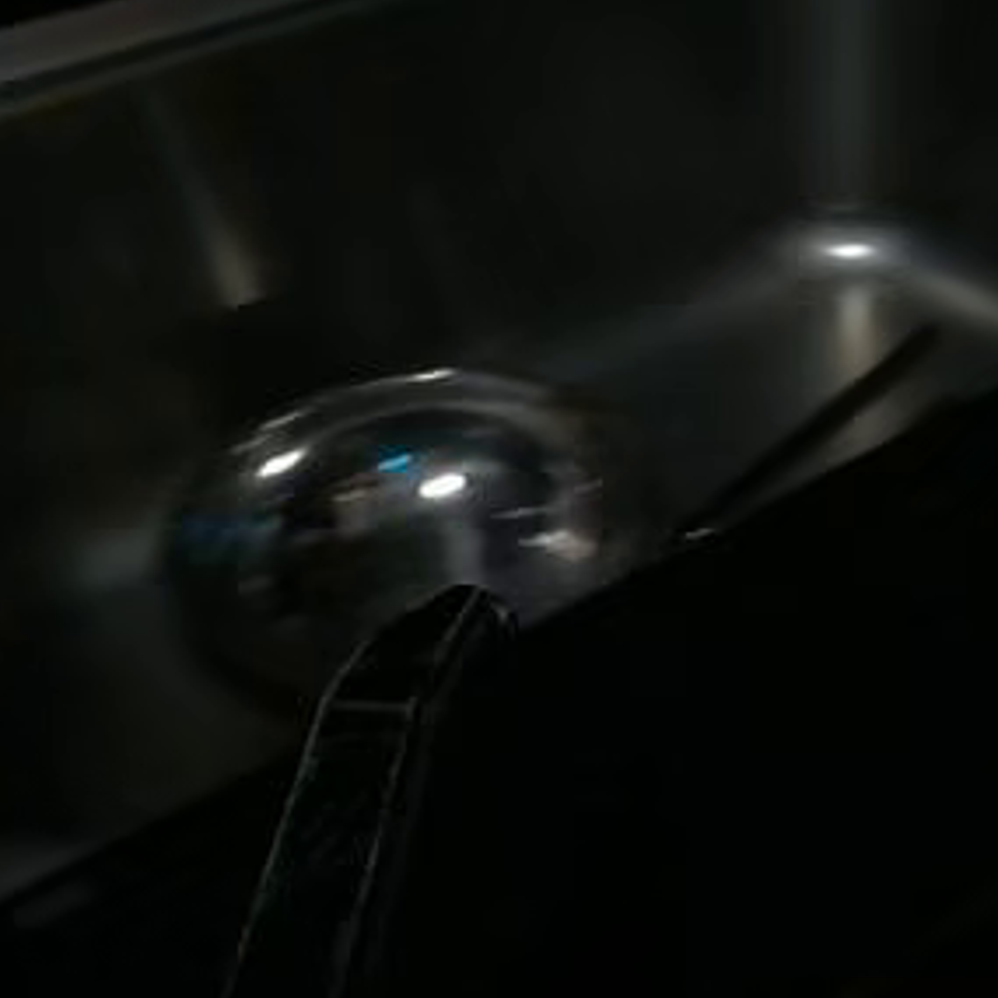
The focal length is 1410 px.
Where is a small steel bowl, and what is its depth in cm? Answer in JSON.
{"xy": [393, 495], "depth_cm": 52.5}
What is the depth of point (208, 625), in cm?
46.4
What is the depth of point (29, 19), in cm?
48.6
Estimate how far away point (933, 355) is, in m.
0.639
